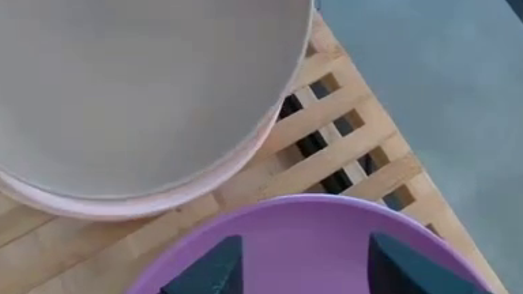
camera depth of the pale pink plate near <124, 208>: 21.3 centimetres
